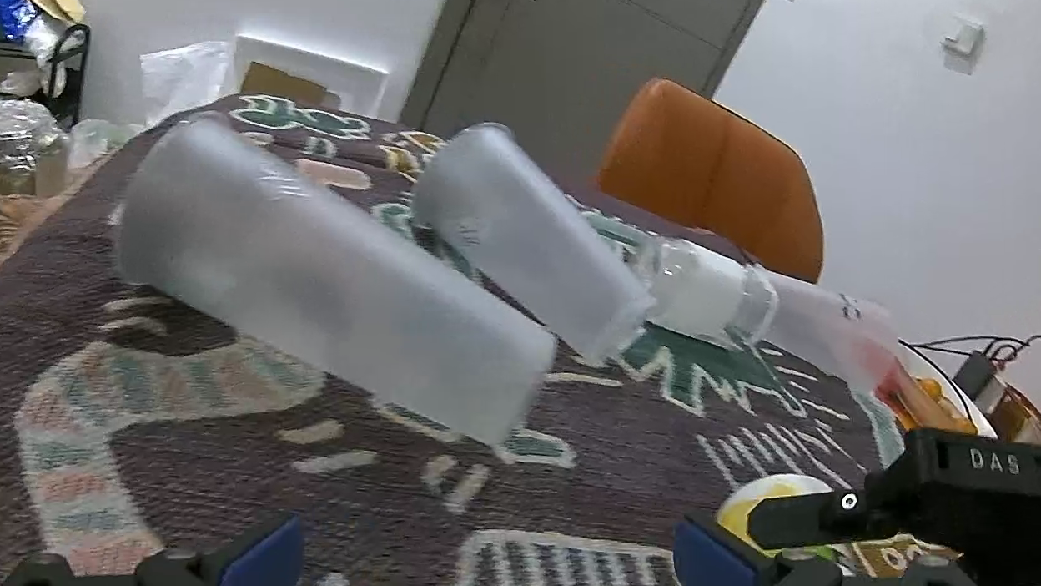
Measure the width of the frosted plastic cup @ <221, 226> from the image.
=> 6.6 cm
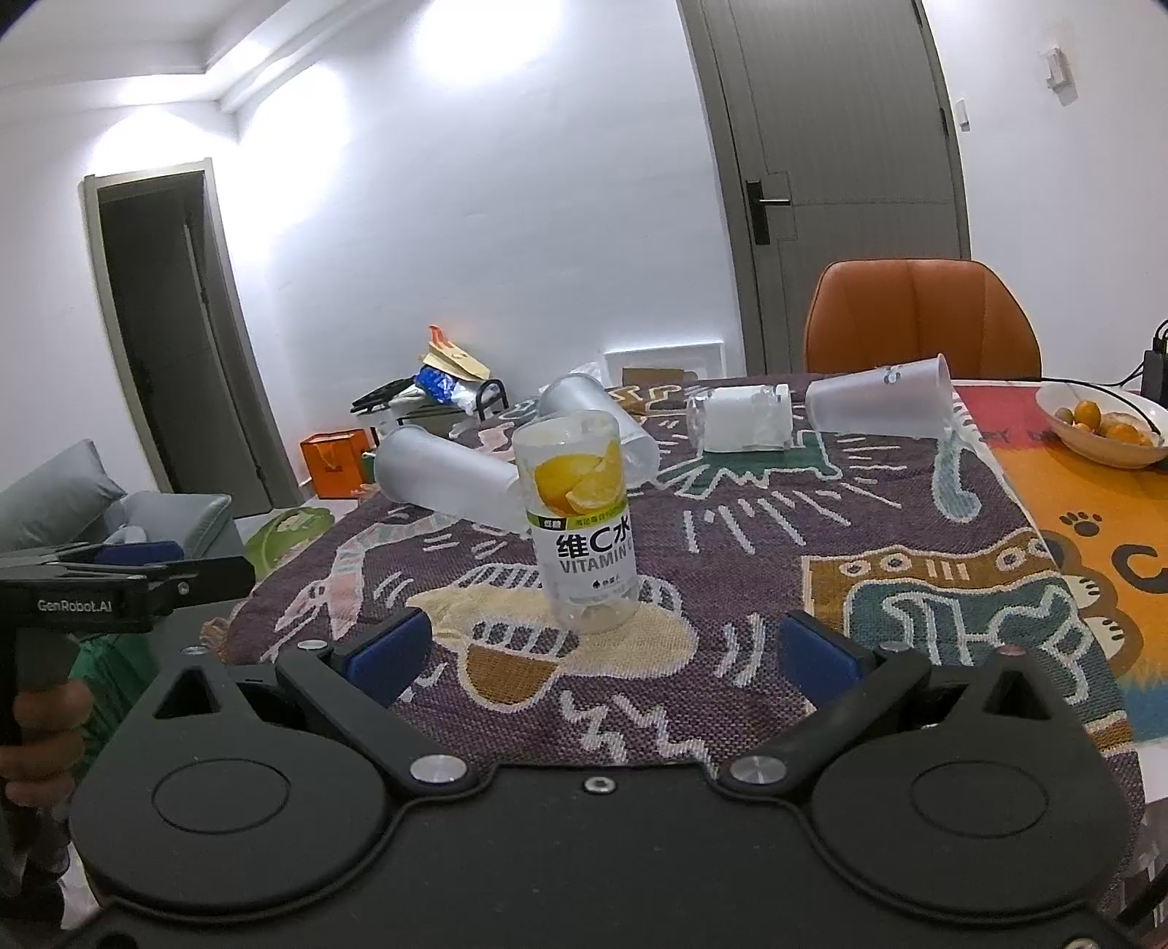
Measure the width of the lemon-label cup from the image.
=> 5.5 cm
